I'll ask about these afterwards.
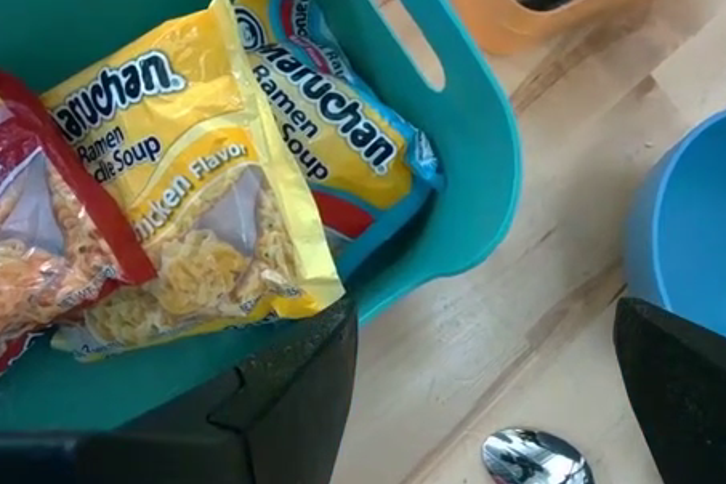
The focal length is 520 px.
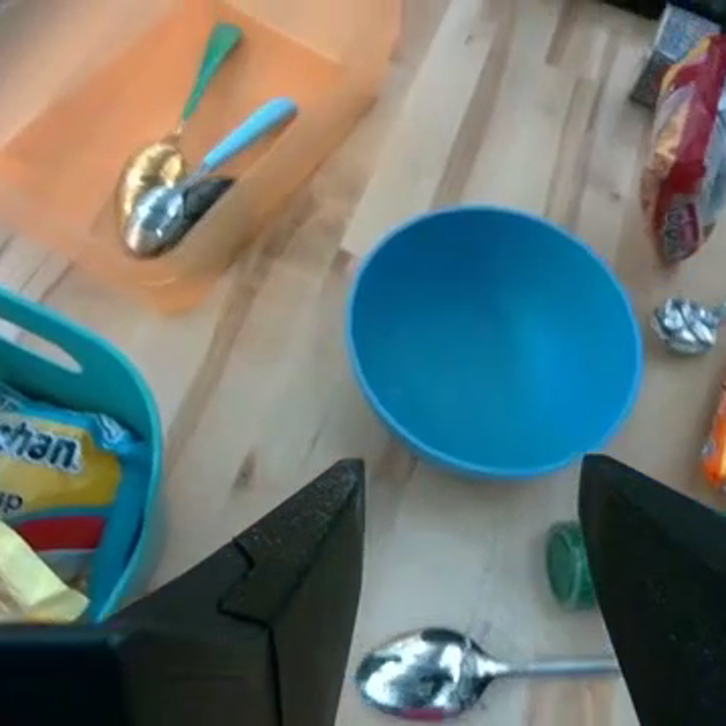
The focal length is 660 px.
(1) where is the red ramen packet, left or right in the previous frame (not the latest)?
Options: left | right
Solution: left
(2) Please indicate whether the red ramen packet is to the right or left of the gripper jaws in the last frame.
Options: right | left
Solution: right
